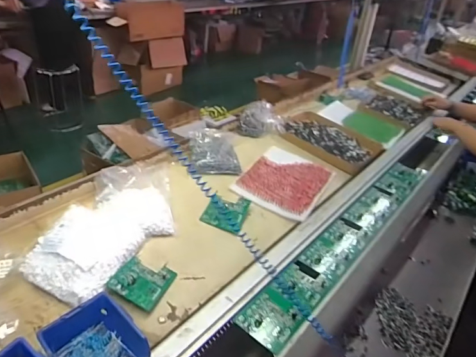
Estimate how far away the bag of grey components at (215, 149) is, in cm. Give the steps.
Edge pixels: (190, 155), (237, 155)
True size: about 13.9 cm
Apparent size = 237 - 190 = 47 px
Focal length: about 380 px
Depth = focal length * true size / apparent size = 380 * 13.9 / 47 = 112.4 cm
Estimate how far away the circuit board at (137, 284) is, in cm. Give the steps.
Edge pixels: (120, 267), (164, 294)
True size: about 9.9 cm
Apparent size = sqrt((164 - 120)^2 + (294 - 267)^2) = 52 px
Depth = focal length * true size / apparent size = 380 * 9.9 / 52 = 72.3 cm
